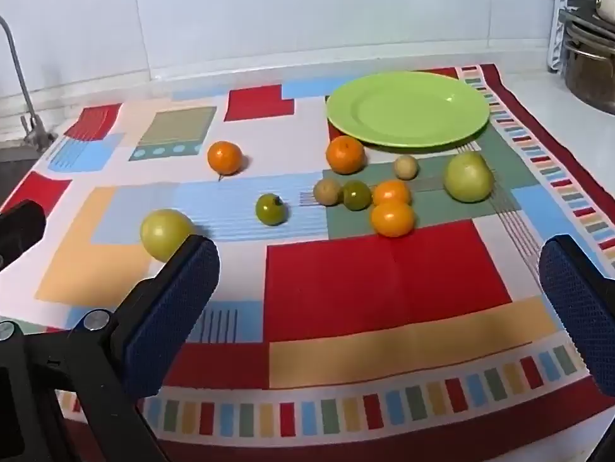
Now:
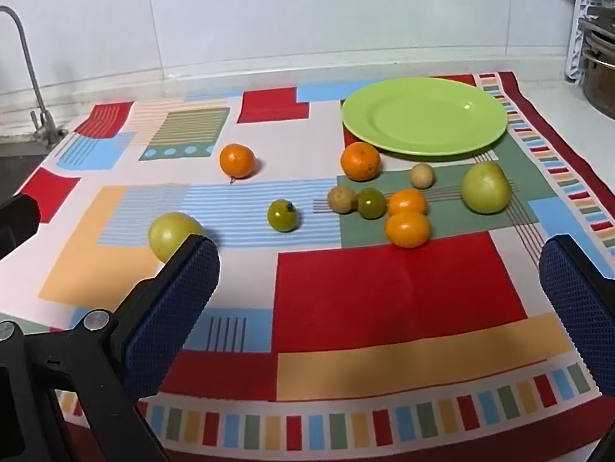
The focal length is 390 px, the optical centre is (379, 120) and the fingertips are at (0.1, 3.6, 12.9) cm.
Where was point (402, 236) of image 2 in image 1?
[387, 226]
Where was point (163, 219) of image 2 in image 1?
[154, 216]
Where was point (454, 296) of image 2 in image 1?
[439, 282]
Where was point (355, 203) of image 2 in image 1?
[341, 195]
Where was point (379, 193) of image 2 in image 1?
[364, 184]
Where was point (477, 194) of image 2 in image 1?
[459, 184]
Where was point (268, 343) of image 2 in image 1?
[259, 333]
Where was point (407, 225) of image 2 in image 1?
[391, 214]
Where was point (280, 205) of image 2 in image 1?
[268, 199]
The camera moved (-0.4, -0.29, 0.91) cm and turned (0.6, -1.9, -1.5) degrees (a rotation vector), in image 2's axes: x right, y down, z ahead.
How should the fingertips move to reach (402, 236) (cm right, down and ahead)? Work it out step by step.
Match in image 1: (387, 226)
Lens distortion: small
Without the rotation = (387, 226) rotated by (-0.6, 1.9, 1.5) degrees = (397, 231)
Parallax in x = 397 - 402 = -5 px, too small to triangulate
Depth ≈ 31.3 cm
Right of the camera ≈ 1.9 cm
Down from the camera ≈ 9.6 cm
From the fingertips = (right, down, depth) - fingertips = (1.9, 9.6, 31.3) - (0.1, 3.6, 12.9) = (1.8, 6.0, 18.4) cm
Would closing now pinch that exact spot? no
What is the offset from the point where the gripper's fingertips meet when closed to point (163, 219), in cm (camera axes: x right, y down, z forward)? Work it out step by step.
Match in image 1: (154, 216)
Lens distortion: too large to triangulate
Depth ≈ 28.1 cm
Right of the camera ≈ -18.0 cm
Down from the camera ≈ 8.2 cm
From the fingertips = (right, down, depth) - fingertips = (-18.0, 8.2, 28.1) - (0.1, 3.6, 12.9) = (-18.1, 4.6, 15.2) cm
Would closing now pinch that exact spot? no
